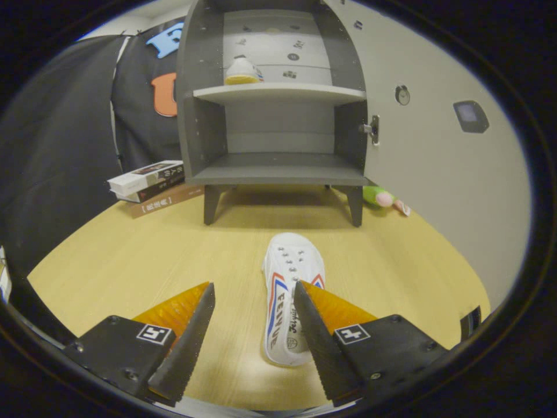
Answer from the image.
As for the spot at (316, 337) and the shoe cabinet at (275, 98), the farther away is the shoe cabinet at (275, 98).
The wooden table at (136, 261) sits 10 inches from the camera.
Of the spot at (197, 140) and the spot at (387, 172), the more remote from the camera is the spot at (197, 140).
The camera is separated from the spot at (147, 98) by 22 inches.
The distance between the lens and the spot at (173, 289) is 9 inches.
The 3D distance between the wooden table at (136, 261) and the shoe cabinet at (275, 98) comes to 20 inches.
